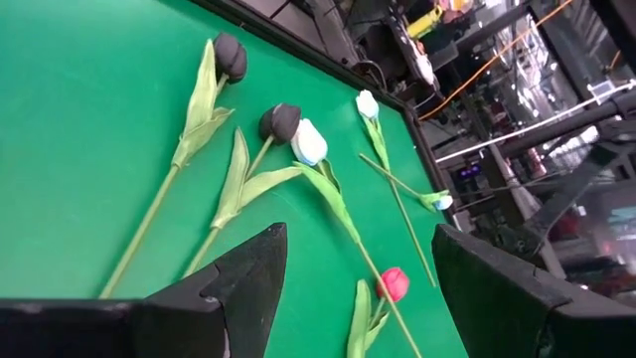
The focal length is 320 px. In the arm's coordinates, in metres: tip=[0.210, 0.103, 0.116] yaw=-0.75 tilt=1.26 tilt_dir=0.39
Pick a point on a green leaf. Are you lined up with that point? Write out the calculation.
Green leaf: pixel (268, 179)
Spot straight below the gripper: (154, 309)
Gap right in the picture: about 0.050 m
Gap up in the picture: about 0.114 m
Picture right, in the arm's axes = (cos(yaw), sin(yaw)) = (cos(-0.75), sin(-0.75)) = (0.732, -0.682)
Picture up, in the arm's axes = (-sin(yaw), cos(yaw)) = (0.682, 0.732)
Move = gap right * picture right + gap up * picture up = 0.050 * (0.732, -0.682) + 0.114 * (0.682, 0.732) = (0.114, 0.049) m
Target = tip + move = (0.210, 0.103) + (0.114, 0.049) = (0.324, 0.152) m
Distance to move = sqrt(0.114^2 + 0.049^2) = 0.124 m
Lined up (within 0.02 m)? 0.124 >= 0.02, so no
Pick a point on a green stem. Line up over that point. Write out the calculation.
Green stem: pixel (270, 138)
Spot straight below the gripper: (154, 309)
Gap right in the picture: about 0.048 m
Gap up in the picture: about 0.162 m
Picture right, in the arm's axes = (cos(yaw), sin(yaw)) = (cos(-0.75), sin(-0.75)) = (0.732, -0.682)
Picture up, in the arm's axes = (-sin(yaw), cos(yaw)) = (0.682, 0.732)
Move = gap right * picture right + gap up * picture up = 0.048 * (0.732, -0.682) + 0.162 * (0.682, 0.732) = (0.146, 0.086) m
Target = tip + move = (0.210, 0.103) + (0.146, 0.086) = (0.356, 0.189) m
Distance to move = sqrt(0.146^2 + 0.086^2) = 0.169 m
Lined up before moving (within 0.02 m)? 0.169 >= 0.02, so no
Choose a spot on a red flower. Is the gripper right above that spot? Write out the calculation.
Red flower: pixel (394, 276)
Spot straight below the gripper: (154, 309)
Gap right in the picture: about 0.235 m
Gap up in the picture: about 0.091 m
Picture right, in the arm's axes = (cos(yaw), sin(yaw)) = (cos(-0.75), sin(-0.75)) = (0.732, -0.682)
Picture up, in the arm's axes = (-sin(yaw), cos(yaw)) = (0.682, 0.732)
Move = gap right * picture right + gap up * picture up = 0.235 * (0.732, -0.682) + 0.091 * (0.682, 0.732) = (0.234, -0.094) m
Target = tip + move = (0.210, 0.103) + (0.234, -0.094) = (0.444, 0.009) m
Distance to move = sqrt(0.234^2 + (-0.094)^2) = 0.252 m
Lined up (within 0.02 m)? 0.252 >= 0.02, so no
